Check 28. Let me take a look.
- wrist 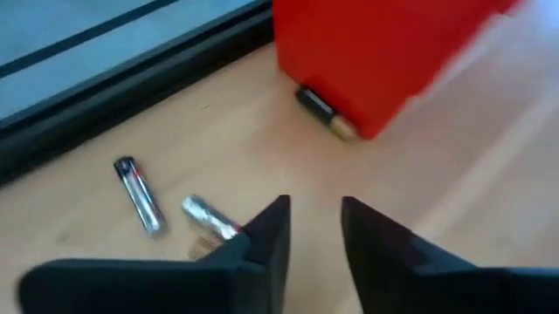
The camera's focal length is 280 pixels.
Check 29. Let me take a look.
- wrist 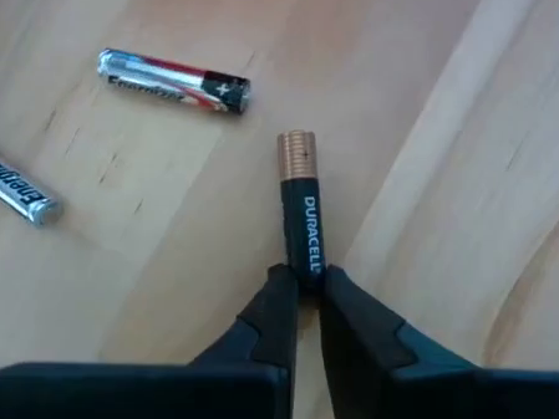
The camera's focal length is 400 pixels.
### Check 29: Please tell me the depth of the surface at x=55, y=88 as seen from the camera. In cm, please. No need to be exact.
10

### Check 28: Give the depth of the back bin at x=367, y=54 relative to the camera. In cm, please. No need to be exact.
12

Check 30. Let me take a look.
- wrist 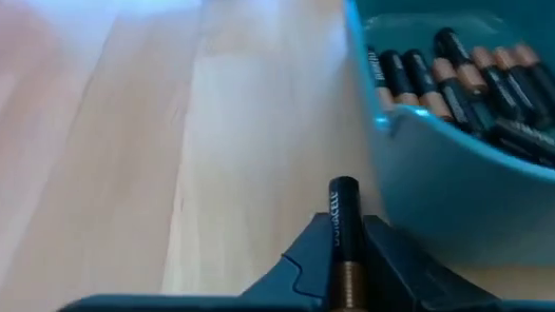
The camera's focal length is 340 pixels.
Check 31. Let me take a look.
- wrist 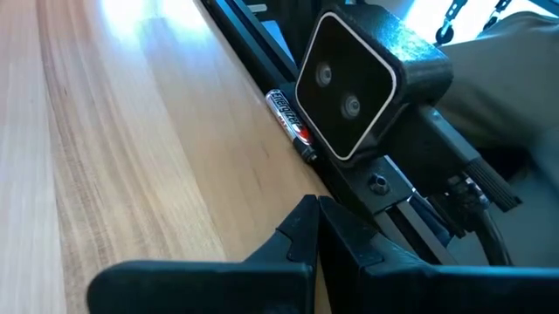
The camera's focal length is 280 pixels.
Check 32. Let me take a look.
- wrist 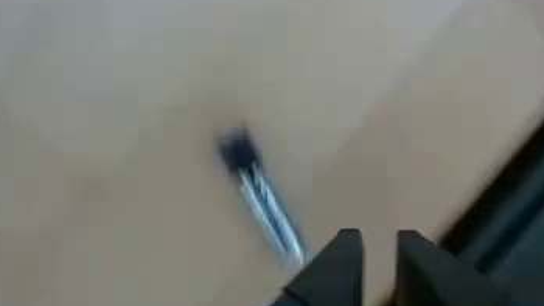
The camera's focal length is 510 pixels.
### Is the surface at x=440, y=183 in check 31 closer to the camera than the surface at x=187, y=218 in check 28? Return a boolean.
True

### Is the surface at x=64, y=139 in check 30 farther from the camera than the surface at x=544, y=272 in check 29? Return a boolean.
True

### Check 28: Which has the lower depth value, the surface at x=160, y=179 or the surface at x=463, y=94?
surface at x=160, y=179

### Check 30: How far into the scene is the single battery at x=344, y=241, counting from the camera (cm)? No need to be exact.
9

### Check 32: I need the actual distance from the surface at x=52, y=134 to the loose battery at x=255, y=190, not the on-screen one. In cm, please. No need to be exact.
6

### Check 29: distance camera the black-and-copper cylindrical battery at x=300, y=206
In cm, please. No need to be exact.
9

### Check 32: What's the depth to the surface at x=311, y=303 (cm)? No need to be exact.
7

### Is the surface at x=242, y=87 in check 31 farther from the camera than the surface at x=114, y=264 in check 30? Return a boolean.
True

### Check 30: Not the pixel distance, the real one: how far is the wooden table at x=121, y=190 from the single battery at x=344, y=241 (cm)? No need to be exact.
7

